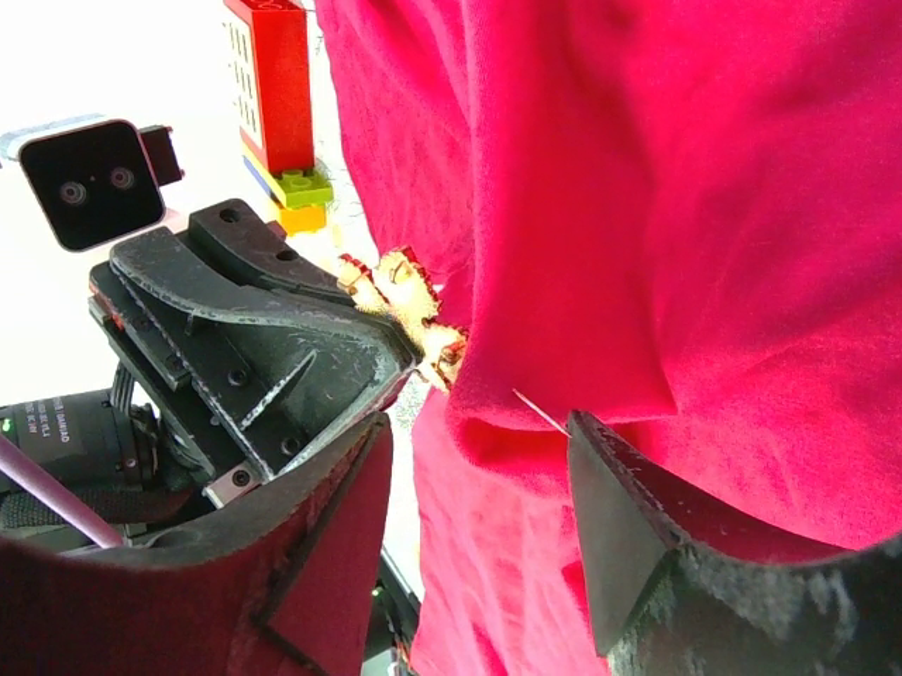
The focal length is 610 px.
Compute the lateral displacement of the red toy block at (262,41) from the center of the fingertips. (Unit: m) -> 0.126m to the left.
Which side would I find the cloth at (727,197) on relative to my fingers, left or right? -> Right.
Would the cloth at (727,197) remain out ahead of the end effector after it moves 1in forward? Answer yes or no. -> Yes.
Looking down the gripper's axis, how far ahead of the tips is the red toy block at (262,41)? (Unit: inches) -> 10.9in.
